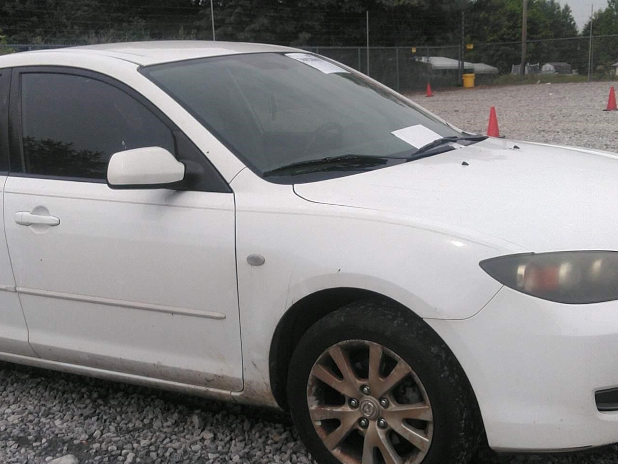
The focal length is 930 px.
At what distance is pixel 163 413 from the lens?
437 centimetres

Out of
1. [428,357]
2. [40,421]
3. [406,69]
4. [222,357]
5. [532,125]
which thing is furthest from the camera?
[406,69]

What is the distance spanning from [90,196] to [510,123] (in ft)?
53.1

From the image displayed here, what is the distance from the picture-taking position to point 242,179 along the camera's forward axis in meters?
3.64

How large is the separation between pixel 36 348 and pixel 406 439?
6.20 feet

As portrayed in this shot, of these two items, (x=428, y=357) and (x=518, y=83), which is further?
(x=518, y=83)

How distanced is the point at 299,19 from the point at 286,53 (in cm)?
3335

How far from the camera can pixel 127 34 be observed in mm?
35669

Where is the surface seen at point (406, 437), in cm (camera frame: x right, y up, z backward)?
(34, -72, -324)

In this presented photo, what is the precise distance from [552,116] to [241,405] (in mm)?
17661

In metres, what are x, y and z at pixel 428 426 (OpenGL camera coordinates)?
(0.41, -0.68, -3.22)

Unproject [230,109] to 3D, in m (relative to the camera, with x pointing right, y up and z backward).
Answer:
(-0.33, 0.51, -3.96)

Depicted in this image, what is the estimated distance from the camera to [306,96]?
428 cm

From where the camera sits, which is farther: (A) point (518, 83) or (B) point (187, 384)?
(A) point (518, 83)

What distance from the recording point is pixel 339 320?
10.8 feet

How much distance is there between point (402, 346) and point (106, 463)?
1.51 m

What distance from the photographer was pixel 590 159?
419 cm

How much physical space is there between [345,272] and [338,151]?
804 mm

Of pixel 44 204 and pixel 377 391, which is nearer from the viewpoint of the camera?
pixel 377 391

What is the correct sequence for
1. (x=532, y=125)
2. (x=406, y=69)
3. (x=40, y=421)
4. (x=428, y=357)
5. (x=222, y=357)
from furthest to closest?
(x=406, y=69) > (x=532, y=125) > (x=40, y=421) > (x=222, y=357) > (x=428, y=357)

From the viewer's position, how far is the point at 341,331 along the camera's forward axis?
10.8 feet

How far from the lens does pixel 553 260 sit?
3047 mm

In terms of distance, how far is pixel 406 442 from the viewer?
3304 millimetres
